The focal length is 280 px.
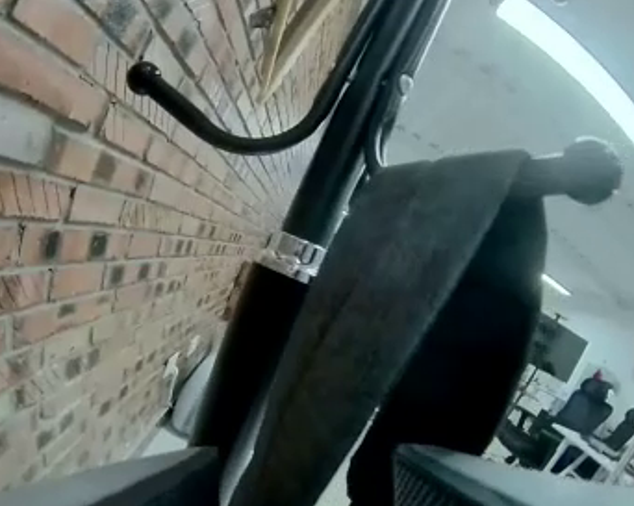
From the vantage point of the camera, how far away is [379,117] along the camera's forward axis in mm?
160

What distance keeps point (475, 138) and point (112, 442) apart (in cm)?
370.3

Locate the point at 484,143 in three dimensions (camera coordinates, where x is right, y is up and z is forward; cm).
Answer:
(180.1, 126.2, 282.5)

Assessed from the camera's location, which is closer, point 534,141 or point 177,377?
point 177,377

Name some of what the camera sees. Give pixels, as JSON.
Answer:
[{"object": "hook", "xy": [584, 173]}]

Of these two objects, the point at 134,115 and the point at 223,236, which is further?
the point at 223,236

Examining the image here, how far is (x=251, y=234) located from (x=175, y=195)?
91.8 cm

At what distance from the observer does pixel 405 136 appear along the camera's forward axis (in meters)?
3.495

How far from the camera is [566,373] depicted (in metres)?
2.907

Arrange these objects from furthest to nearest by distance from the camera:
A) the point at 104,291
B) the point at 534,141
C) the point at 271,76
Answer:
the point at 534,141 → the point at 271,76 → the point at 104,291

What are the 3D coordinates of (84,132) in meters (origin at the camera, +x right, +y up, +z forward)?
(-0.284, 0.166, 0.290)

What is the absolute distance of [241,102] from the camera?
2.365 ft

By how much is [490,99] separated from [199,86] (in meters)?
2.641

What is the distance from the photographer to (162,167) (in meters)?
0.502

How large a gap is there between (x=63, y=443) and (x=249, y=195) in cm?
104.1

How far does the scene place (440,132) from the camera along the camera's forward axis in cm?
309.5

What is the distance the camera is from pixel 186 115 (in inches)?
6.20

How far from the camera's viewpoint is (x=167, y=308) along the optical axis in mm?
763
